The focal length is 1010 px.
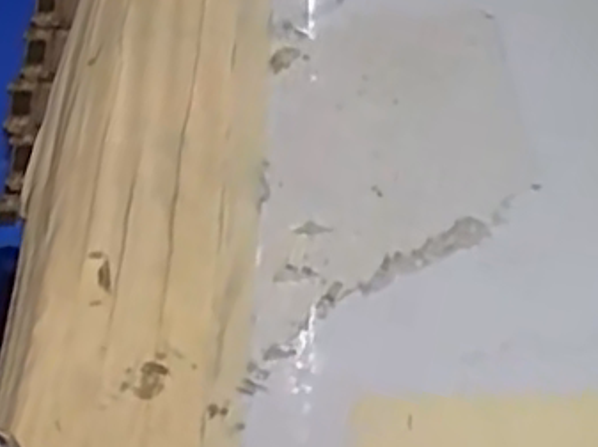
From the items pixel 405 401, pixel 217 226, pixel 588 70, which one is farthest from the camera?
pixel 588 70

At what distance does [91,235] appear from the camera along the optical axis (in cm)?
30.1

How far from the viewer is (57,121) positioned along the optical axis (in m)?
0.34

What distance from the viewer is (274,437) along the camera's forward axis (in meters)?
0.26

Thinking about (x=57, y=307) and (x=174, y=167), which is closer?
(x=57, y=307)

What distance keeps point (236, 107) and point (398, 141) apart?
0.184 feet

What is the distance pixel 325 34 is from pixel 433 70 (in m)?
0.04

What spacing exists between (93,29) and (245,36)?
0.185 feet

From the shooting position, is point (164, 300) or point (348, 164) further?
point (348, 164)

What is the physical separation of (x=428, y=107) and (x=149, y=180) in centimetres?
9.9

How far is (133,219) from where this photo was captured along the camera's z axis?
0.31 m

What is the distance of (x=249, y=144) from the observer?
1.078 ft

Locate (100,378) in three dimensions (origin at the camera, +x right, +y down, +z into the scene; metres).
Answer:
(-0.053, 0.041, 0.275)

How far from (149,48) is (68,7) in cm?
37.9

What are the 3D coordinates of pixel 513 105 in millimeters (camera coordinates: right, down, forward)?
(73, -40, 339)

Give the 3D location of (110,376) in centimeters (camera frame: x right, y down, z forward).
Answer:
(-5.0, 4.1, 27.5)

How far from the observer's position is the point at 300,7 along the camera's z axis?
0.37 meters

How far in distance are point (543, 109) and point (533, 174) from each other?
1.20 inches

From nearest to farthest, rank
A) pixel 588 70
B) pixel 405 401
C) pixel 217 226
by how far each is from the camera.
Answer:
1. pixel 405 401
2. pixel 217 226
3. pixel 588 70

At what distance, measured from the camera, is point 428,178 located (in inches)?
12.60

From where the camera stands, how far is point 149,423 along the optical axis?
26.7 cm

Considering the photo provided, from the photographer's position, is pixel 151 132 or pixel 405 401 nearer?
pixel 405 401

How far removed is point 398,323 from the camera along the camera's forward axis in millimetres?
289
